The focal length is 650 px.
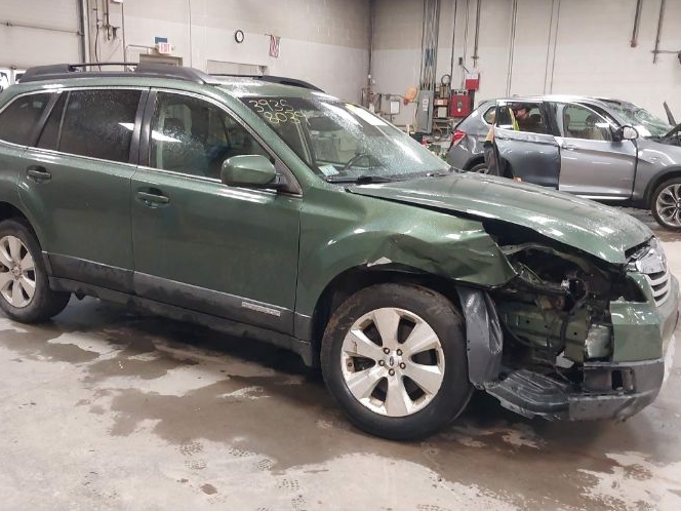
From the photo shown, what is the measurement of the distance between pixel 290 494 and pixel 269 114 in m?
1.89

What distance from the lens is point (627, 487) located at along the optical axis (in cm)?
267

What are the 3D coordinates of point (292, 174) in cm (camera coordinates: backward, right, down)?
(-312, -23, -39)

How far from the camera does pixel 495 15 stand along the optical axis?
16.3 meters

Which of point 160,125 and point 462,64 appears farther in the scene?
point 462,64

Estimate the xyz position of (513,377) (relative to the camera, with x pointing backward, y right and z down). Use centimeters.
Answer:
(-284, 75, 53)

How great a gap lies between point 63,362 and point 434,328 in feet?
7.38

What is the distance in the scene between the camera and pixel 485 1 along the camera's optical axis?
1640 centimetres

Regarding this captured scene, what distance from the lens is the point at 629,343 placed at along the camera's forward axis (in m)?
2.64

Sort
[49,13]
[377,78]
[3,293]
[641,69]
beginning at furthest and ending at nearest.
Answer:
1. [377,78]
2. [641,69]
3. [49,13]
4. [3,293]

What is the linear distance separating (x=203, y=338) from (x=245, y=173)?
1.57 meters

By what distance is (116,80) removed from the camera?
3.83 m

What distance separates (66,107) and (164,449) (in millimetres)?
2324

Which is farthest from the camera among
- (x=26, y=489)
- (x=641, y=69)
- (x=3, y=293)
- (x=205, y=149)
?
(x=641, y=69)

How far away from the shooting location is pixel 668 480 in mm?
2743

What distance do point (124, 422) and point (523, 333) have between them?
6.21ft

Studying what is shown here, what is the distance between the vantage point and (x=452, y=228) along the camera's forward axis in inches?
109

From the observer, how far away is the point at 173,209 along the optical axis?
3420 millimetres

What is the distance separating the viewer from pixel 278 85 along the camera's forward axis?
3827 mm

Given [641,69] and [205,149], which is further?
[641,69]

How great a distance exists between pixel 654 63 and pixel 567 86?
186cm

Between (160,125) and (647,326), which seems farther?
(160,125)

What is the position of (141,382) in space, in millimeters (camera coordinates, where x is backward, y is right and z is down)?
(-3501, -1089, 691)
